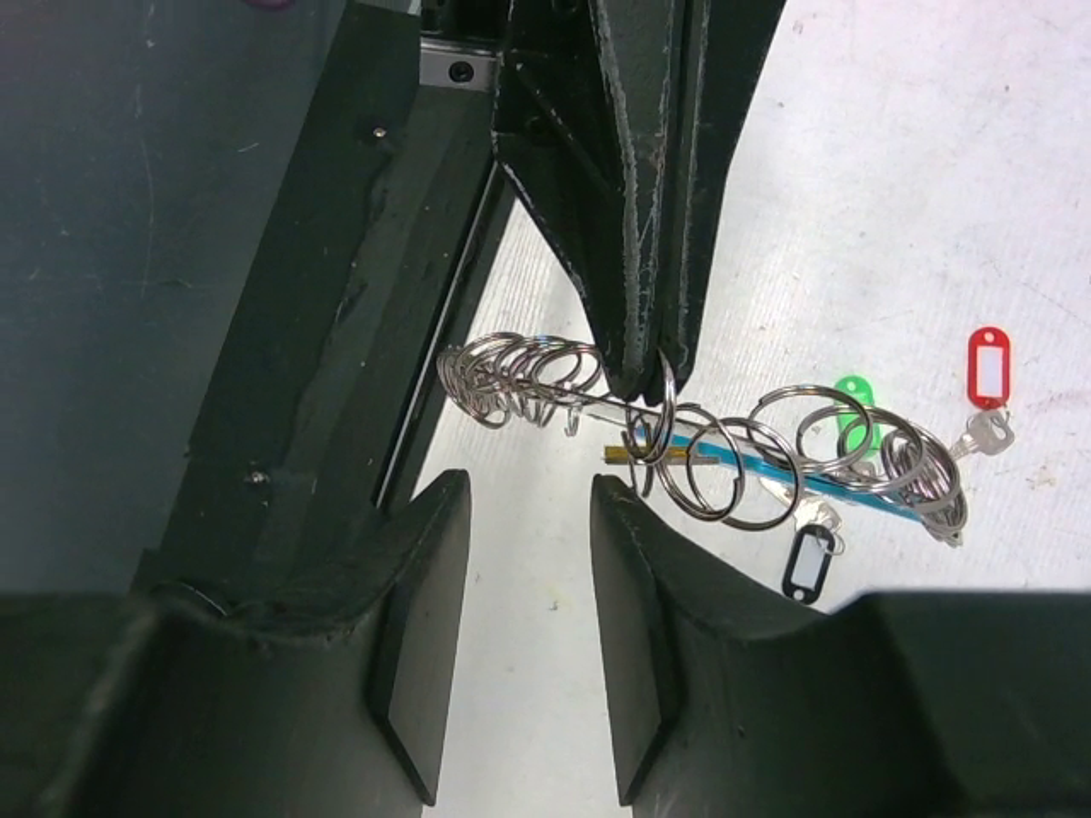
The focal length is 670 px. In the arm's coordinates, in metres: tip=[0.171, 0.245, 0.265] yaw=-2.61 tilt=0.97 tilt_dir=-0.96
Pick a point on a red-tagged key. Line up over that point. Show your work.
Red-tagged key: pixel (991, 348)
Spot straight below the gripper: (582, 478)
Gap right in the picture ≈ 0.241 m
Gap up in the picture ≈ 0.076 m
Picture right, in the arm's axes = (cos(yaw), sin(yaw)) = (cos(-2.61), sin(-2.61)) = (-0.862, -0.507)
Picture up, in the arm's axes = (-sin(yaw), cos(yaw)) = (0.507, -0.862)
Move = gap right × picture right + gap up × picture up = 0.241 × (-0.862, -0.507) + 0.076 × (0.507, -0.862) = (-0.169, -0.188) m
Target = tip + move = (0.171, 0.245) + (-0.169, -0.188) = (0.002, 0.057) m
Distance to move = √((-0.169)² + (-0.188)²) = 0.253 m
Lined up to begin with (within 0.02 m)? 0.253 ≥ 0.02, so no
